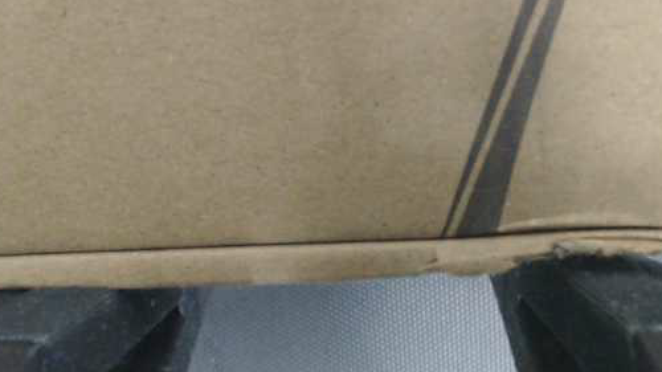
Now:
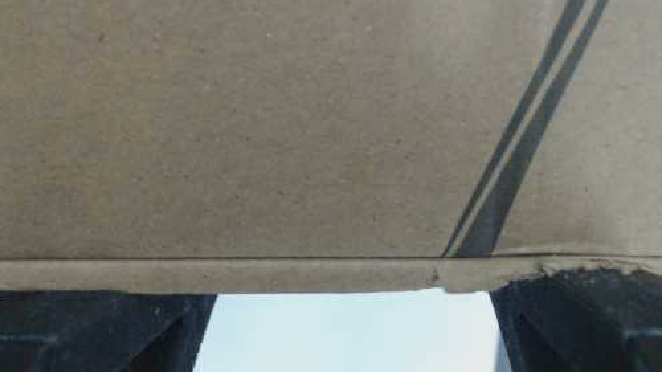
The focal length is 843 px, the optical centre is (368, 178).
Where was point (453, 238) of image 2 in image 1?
moved
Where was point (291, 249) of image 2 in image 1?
moved
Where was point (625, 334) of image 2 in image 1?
on the gripper
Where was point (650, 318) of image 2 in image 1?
on the gripper
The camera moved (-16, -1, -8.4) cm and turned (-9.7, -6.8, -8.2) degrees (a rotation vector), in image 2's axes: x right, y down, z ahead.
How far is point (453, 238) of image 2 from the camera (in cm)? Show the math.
Same point in image 1: it moved, so can't triangulate
Depth by eye ≈ 11.5 cm
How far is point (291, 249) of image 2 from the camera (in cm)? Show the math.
Same point in image 1: it moved, so can't triangulate
Depth by eye ≈ 11.3 cm
